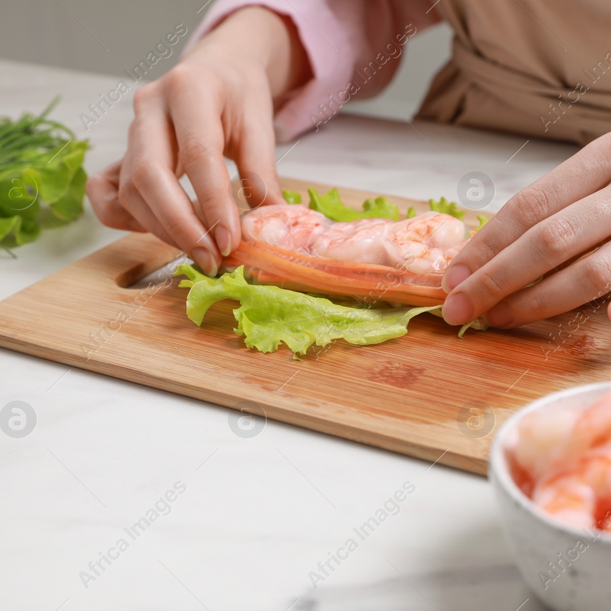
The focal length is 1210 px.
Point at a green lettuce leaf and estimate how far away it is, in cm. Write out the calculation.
Pixel: (291, 314)
Edge pixels: (178, 285), (406, 332)
Size in pixels = sqrt((406 - 178)^2 + (332 - 285)^2) = 233 px
Actual size ≈ 10.9 cm
Distance from the camera = focal length * actual size / size in pixels = 1210 * 10.9 / 233 = 56.6 cm
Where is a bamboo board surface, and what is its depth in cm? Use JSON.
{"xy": [339, 377], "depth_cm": 52.2}
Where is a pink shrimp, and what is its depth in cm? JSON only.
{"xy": [610, 493], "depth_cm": 38.4}
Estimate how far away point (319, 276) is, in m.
0.581
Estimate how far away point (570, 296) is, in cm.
52.8
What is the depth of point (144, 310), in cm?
58.6
